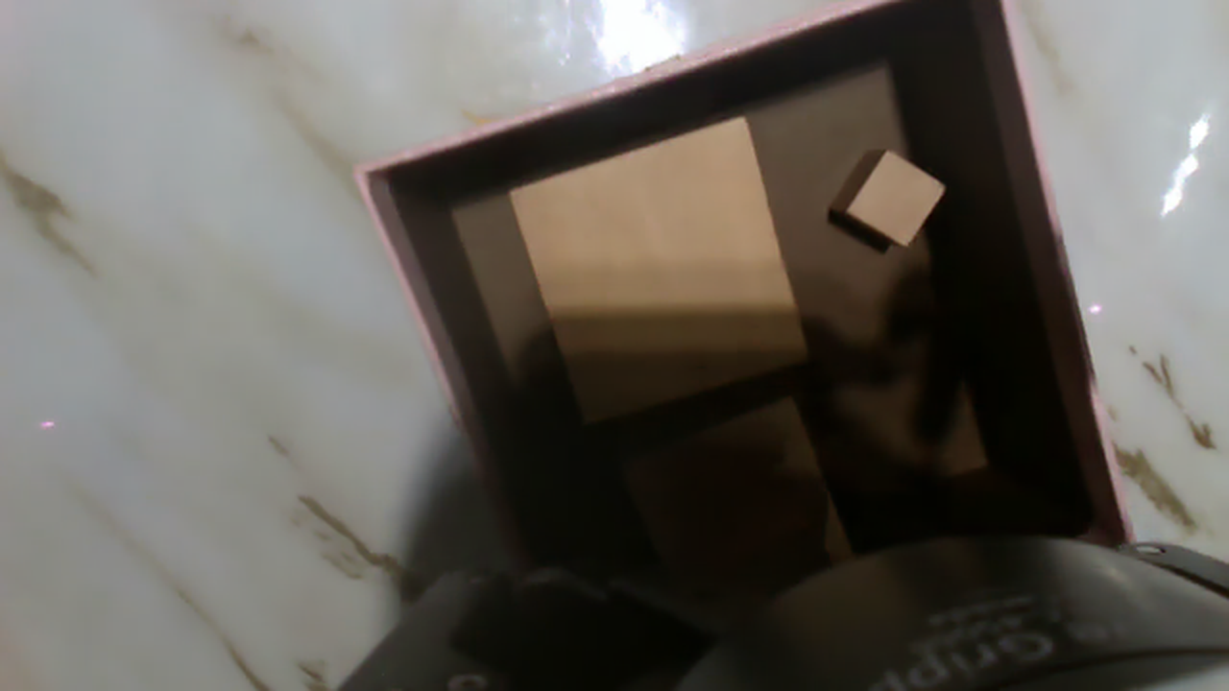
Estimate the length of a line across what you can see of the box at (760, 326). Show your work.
Real size ≈ 14.6 cm
Edges: (452, 401), (1062, 254)
Apparent size = √((1062 - 452)² + (401 - 254)²) = 627 px
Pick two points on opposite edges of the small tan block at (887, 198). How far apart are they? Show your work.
Real size ≈ 2.0 cm
Edges: (869, 228), (910, 164)
Apparent size = √((910 - 869)² + (228 - 164)²) = 76 px
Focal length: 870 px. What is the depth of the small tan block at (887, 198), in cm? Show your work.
Distance from the camera = focal length × real size / apparent size = 870 × 2.0 / 76 = 22.9 cm
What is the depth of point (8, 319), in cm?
26.5
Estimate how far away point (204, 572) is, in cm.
28.4
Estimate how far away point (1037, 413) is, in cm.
23.7
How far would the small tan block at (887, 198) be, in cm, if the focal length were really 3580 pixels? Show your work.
Distance from the camera = focal length × real size / apparent size = 3580 × 2.0 / 76 = 94.2 cm
